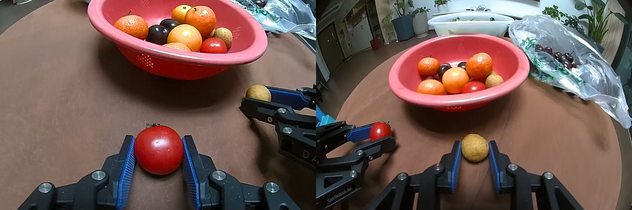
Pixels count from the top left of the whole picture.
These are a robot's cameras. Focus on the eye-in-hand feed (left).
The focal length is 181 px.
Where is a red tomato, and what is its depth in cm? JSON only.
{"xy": [158, 150], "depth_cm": 10.1}
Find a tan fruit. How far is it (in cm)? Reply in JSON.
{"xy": [258, 93], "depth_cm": 15.7}
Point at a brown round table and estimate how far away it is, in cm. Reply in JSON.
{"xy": [32, 113], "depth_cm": 13.6}
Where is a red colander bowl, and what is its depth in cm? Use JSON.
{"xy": [251, 49], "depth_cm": 14.0}
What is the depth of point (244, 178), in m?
0.123
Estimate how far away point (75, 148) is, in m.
0.124
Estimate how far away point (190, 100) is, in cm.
16.9
